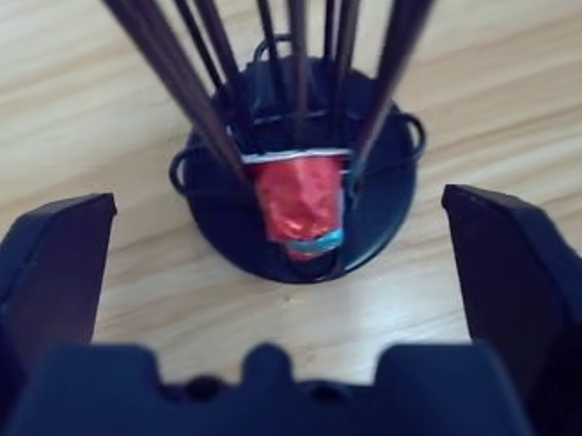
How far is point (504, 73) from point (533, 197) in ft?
0.203

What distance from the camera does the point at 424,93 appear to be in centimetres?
26.1

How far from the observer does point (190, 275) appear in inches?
9.90

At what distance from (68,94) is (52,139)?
0.081 feet

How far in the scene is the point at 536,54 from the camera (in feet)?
0.860

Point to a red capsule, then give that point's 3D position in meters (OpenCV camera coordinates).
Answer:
[298,202], at (0.002, -0.004, 0.154)

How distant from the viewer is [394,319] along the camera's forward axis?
0.245 metres

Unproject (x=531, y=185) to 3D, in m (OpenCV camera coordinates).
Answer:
(0.112, -0.015, 0.253)

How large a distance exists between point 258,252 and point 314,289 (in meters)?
0.032

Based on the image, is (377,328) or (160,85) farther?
(160,85)

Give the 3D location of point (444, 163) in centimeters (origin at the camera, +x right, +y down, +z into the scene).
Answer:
(7.3, -2.6, 25.6)

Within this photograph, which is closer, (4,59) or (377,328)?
(377,328)

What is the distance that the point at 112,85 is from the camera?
267 millimetres

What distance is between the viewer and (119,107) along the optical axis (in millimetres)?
266

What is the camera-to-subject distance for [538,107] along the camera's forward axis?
0.258m

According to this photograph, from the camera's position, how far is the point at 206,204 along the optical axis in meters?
0.250

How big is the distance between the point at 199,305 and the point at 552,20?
22.1cm
